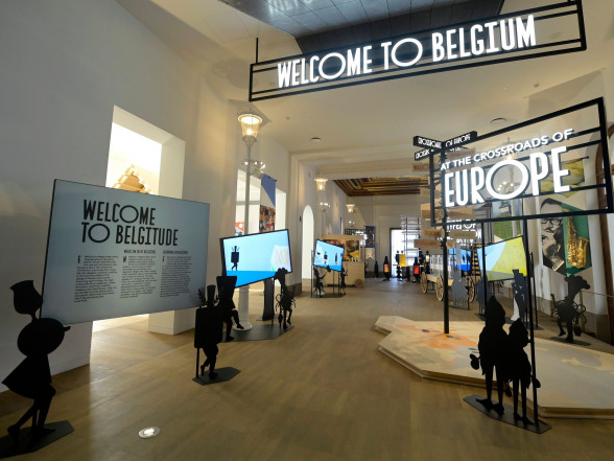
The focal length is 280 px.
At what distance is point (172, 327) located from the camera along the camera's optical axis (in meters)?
4.16

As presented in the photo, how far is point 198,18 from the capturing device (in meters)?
3.48

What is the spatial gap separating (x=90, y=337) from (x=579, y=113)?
8.01 meters

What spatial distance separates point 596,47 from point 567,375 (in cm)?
415

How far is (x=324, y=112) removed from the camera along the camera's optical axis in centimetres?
572

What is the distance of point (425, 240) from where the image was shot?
7.73 m

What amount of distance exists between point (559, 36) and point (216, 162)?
513 cm

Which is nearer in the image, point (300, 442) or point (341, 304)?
point (300, 442)

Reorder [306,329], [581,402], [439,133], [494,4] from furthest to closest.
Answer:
[439,133], [306,329], [494,4], [581,402]

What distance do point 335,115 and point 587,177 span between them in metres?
4.61

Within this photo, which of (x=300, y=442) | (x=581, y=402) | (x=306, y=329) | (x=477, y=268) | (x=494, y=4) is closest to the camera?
(x=300, y=442)

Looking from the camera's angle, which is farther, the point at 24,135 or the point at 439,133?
the point at 439,133

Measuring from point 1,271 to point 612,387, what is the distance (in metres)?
5.36

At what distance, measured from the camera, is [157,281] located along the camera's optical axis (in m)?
2.71

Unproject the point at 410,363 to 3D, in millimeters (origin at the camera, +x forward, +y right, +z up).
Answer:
(2992, 1105, -1405)

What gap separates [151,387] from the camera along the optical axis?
2567 millimetres

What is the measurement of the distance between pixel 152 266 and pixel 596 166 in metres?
6.96

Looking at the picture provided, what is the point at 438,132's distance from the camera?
21.4 feet

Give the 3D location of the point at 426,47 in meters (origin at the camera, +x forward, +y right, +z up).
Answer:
(2.72, 1.15, 1.76)

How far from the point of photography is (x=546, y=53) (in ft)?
7.73

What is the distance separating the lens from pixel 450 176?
116 inches

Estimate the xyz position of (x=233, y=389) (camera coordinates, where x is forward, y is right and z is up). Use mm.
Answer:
(2537, -654, -1418)
